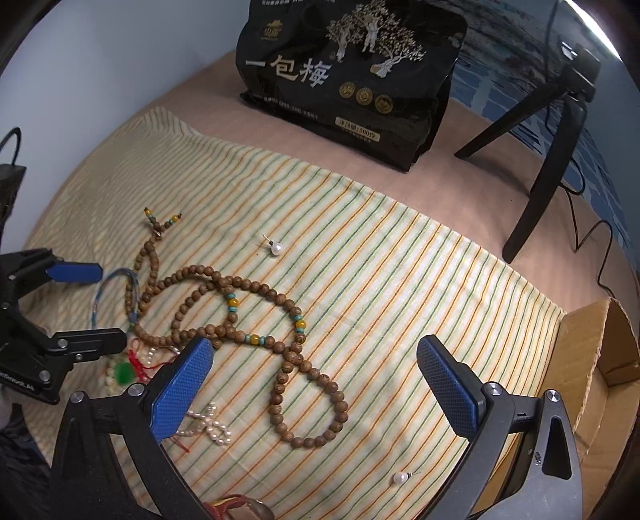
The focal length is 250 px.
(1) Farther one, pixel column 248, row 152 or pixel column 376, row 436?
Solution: pixel column 248, row 152
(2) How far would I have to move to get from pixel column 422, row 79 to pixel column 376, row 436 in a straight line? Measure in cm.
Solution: 24.5
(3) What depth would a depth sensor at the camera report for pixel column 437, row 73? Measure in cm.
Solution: 12.3
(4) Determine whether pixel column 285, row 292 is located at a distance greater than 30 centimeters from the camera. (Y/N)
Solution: N
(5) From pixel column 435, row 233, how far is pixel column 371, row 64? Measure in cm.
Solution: 15.2
